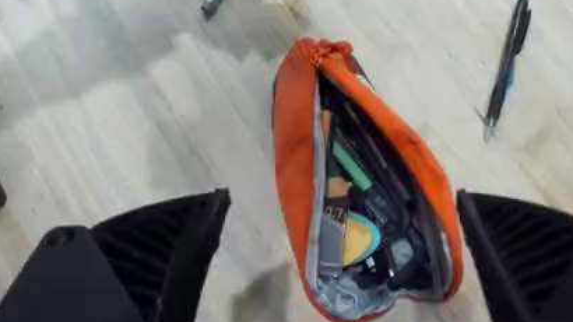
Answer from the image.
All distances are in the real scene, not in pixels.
the spot at pixel [18, 53] distance from the spot at pixel [74, 200] ... 0.146 m
the spot at pixel [354, 256] depth value ... 0.383 m
the spot at pixel [18, 53] camera depth ... 0.480 m
viewer distance to the spot at pixel [217, 290] ... 0.424 m
true distance the spot at pixel [106, 256] to the spot at pixel [217, 290] ... 0.289 m
the spot at pixel [340, 83] observed depth ... 0.368 m
the spot at pixel [106, 256] depth value ... 0.145 m
